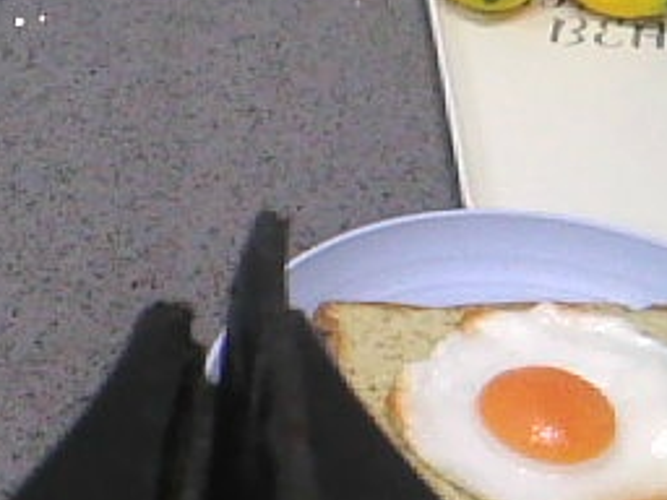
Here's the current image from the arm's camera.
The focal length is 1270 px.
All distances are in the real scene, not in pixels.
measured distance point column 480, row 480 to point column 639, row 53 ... 32 centimeters
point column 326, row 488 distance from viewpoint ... 9 centimeters
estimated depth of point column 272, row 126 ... 56 centimeters
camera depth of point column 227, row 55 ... 61 centimeters
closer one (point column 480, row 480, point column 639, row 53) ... point column 480, row 480
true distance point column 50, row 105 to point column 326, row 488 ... 50 centimeters
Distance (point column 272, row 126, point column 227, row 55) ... 6 centimeters
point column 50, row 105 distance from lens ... 56 centimeters
